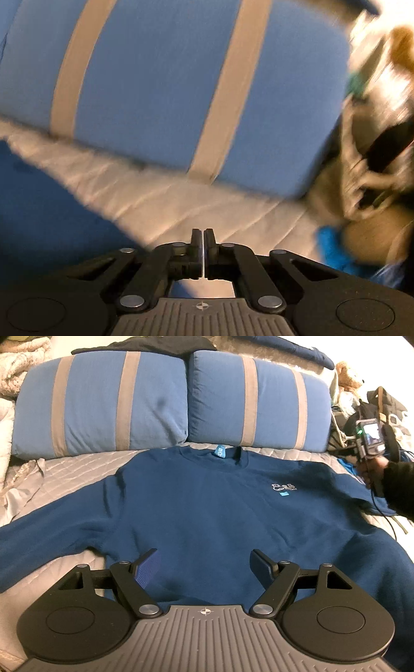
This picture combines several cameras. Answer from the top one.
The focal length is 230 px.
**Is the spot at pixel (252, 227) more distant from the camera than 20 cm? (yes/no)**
Yes

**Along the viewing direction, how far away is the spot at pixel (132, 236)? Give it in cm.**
21.4 cm

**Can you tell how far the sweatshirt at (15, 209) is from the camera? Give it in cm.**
17.9 cm

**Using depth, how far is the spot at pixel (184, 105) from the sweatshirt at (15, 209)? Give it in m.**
0.232 m

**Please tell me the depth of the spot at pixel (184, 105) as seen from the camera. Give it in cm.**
28.9 cm

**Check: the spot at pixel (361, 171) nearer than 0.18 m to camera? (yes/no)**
No

